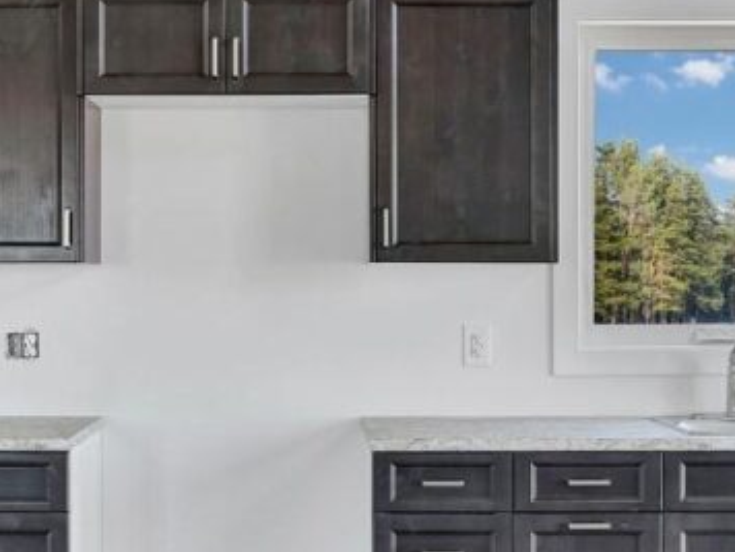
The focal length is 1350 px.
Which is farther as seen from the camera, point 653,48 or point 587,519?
point 653,48

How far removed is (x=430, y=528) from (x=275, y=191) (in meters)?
1.10

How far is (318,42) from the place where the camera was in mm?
3523

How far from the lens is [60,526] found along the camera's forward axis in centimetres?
333

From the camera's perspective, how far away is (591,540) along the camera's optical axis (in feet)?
11.1

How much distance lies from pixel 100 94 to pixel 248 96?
1.28 feet

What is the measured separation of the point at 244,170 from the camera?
389 cm

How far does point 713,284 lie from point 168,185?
1.63 m

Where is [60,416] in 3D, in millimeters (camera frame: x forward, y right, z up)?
(3835, -885, -405)

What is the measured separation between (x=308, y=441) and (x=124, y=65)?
1199 mm

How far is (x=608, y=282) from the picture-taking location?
402 centimetres

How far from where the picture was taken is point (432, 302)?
12.9 feet

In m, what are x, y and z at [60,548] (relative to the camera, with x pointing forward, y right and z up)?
(3.33, -0.77, -0.68)

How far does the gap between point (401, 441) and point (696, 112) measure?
1.42m

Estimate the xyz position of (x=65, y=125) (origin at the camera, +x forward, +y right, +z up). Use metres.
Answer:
(3.51, -0.80, 0.40)

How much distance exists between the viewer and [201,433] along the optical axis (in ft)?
12.7

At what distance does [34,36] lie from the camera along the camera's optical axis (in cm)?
352

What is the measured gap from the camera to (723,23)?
398cm

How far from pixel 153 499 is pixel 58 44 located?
132 centimetres
